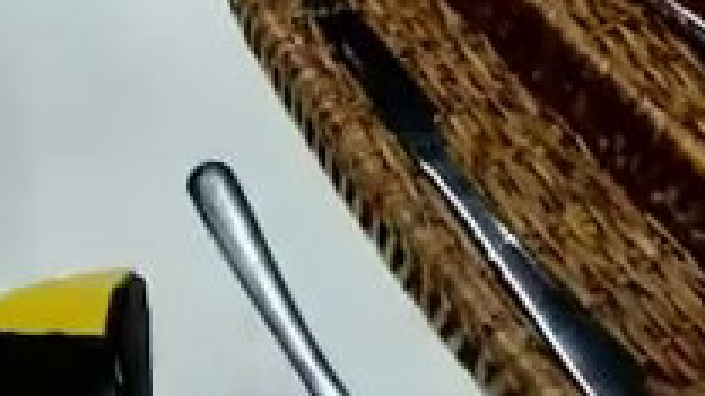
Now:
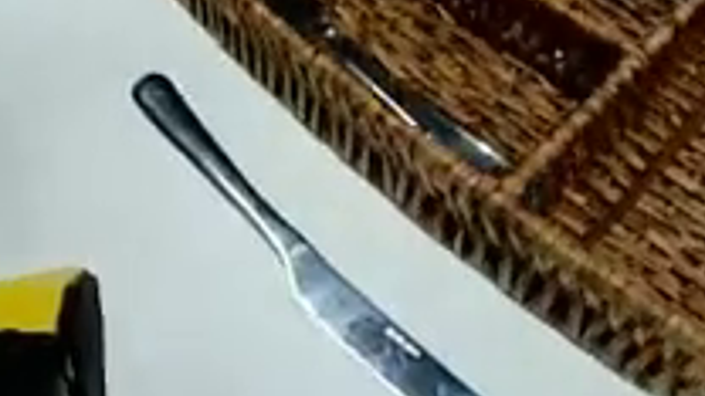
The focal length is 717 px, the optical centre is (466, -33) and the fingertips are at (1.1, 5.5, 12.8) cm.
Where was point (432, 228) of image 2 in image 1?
out of view
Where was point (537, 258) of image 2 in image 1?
out of view
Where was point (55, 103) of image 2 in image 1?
[97, 165]
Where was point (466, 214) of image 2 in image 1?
out of view
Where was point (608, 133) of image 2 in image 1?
out of view
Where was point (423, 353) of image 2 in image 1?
out of view
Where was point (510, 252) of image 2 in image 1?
out of view
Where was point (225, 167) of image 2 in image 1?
[282, 301]
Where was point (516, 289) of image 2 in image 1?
out of view
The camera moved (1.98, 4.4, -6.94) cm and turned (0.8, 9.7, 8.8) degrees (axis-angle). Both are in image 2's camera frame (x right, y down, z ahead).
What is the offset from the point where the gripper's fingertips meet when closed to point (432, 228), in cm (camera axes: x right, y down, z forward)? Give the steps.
Match in image 1: out of view, so can't triangulate
Estimated depth ≈ 24.7 cm
Right of the camera ≈ -1.3 cm
Down from the camera ≈ 9.5 cm
From the fingertips = (right, down, depth) - fingertips = (-1.3, 9.5, 24.7) - (1.1, 5.5, 12.8) = (-2.4, 4.0, 11.9) cm
Between the fingers? no
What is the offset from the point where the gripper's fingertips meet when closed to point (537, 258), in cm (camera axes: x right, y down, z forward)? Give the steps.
Match in image 1: out of view, so can't triangulate
Estimated depth ≈ 20.6 cm
Right of the camera ≈ 2.2 cm
Down from the camera ≈ 9.0 cm
From the fingertips = (right, down, depth) - fingertips = (2.2, 9.0, 20.6) - (1.1, 5.5, 12.8) = (1.1, 3.5, 7.8) cm
Between the fingers? no
